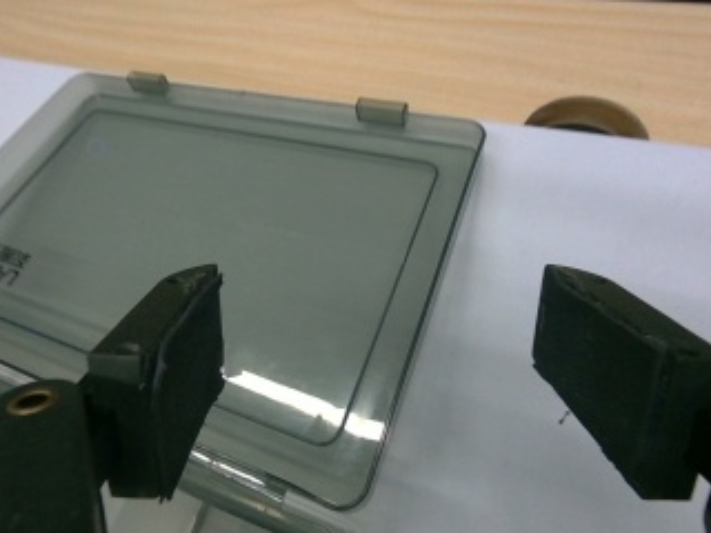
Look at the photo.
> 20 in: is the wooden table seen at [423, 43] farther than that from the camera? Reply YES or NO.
NO.
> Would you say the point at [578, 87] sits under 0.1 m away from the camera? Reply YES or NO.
NO.
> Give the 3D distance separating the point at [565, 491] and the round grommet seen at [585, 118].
Approximately 152 mm.
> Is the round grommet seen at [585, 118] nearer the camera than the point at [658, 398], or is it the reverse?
The point at [658, 398].
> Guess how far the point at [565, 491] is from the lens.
Approximately 134 mm.
